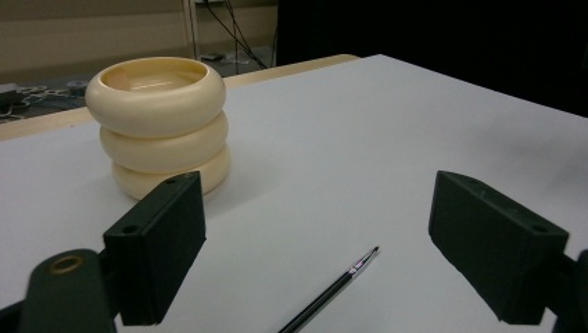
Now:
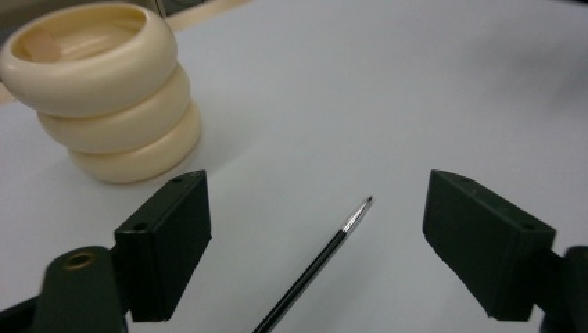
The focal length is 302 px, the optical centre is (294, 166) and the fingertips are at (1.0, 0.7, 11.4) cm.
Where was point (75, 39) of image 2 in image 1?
[146, 81]
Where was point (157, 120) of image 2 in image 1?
[196, 152]
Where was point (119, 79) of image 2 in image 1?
[177, 112]
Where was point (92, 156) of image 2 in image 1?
[132, 172]
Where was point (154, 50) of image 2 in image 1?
[206, 96]
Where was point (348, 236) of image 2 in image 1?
[354, 278]
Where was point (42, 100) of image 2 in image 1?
[111, 117]
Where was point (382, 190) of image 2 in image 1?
[388, 242]
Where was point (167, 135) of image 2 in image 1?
[199, 167]
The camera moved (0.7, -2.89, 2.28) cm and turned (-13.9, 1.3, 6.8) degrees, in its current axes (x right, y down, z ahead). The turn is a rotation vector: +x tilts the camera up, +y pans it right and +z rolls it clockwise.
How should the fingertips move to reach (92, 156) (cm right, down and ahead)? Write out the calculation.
In image 1: (132, 172)
Lens distortion: small
Without the rotation = (132, 172) rotated by (13.9, -1.3, -6.8) degrees = (118, 118)
Parallax in y = 118 − 156 = -38 px
Pixels from centre = 118 − 166 = -48 px
Depth = (focal length × move down − pixels from centre × move ahead) ÷ parallax = (302 × (-2.89) − (-48) × 2.28) ÷ (-38) = (-872.78 − (-109.44)) ÷ (-38) = -763.34 ÷ (-38) = 20.1 cm
Right of the camera ≈ -13.6 cm
Down from the camera ≈ -0.7 cm
From the fingertips = (right, down, depth) − fingertips = (-13.6, -0.7, 20.1) − (1.0, 0.7, 11.4) = (-14.6, -1.4, 8.7) cm
Between the fingers? no
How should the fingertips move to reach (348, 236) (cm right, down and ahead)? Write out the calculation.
In image 1: (354, 278)
Lens distortion: small
Without the rotation = (354, 278) rotated by (13.9, -1.3, -6.8) degrees = (352, 193)
Parallax in y = 193 − 236 = -43 px
Pixels from centre = 193 − 166 = 27 px
Depth = (focal length × move down − pixels from centre × move ahead) ÷ parallax = (302 × (-2.89) − 27 × 2.28) ÷ (-43) = (-872.78 − 61.56) ÷ (-43) = -934.34 ÷ (-43) = 21.7 cm
Right of the camera = (x − centre x) × depth ÷ focal length = (348 − 294) × 21.7 ÷ 302 = 3.9 cm
Down from the camera = (y − centre y) × depth ÷ focal length = (236 − 166) × 21.7 ÷ 302 = 5.0 cm
From the fingertips = (right, down, depth) − fingertips = (3.9, 5.0, 21.7) − (1.0, 0.7, 11.4) = (2.9, 4.3, 10.3) cm
Between the fingers? no
